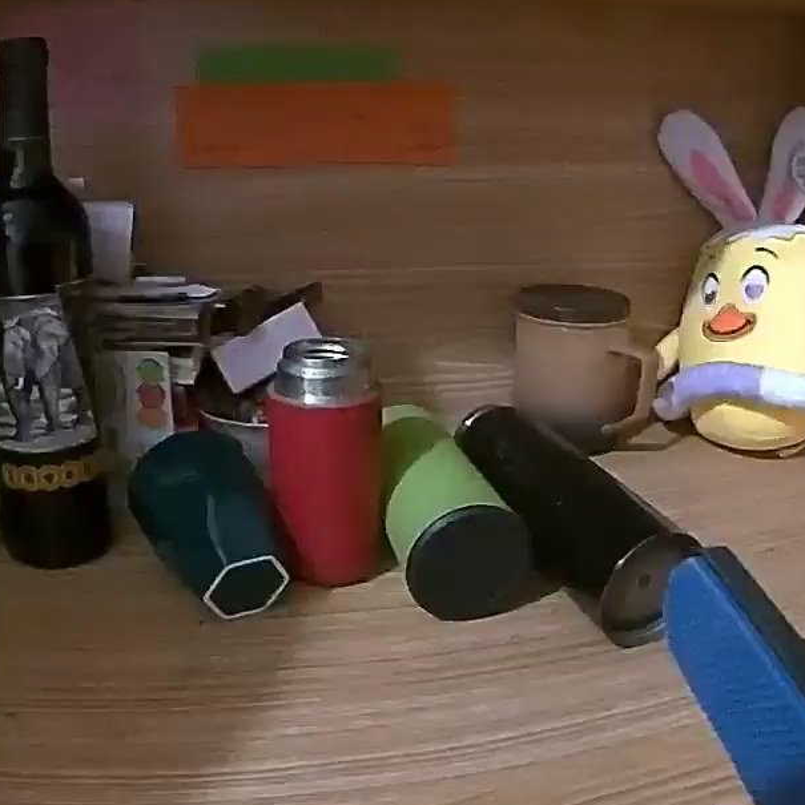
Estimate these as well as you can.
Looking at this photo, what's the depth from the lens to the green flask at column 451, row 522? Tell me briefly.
Roughly 38.0 centimetres.

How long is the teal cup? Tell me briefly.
It's 10.6 centimetres long.

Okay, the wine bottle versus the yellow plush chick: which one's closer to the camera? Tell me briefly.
The wine bottle is nearer.

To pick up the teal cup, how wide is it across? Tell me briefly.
roughly 6.6 centimetres

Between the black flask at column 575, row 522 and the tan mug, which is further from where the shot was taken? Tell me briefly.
Farther: the tan mug

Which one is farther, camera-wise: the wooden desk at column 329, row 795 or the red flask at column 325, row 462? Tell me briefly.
The red flask is more distant.

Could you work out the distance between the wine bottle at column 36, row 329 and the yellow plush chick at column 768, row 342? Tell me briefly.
Just about 48.6 centimetres.

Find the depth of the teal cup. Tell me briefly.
39.9 centimetres from the camera.

